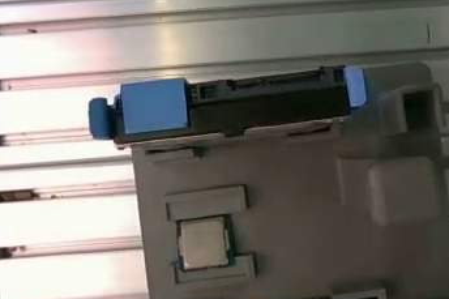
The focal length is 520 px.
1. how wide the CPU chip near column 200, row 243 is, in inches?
~1.3 inches.
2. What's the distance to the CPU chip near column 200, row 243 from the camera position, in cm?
~35.2 centimeters.
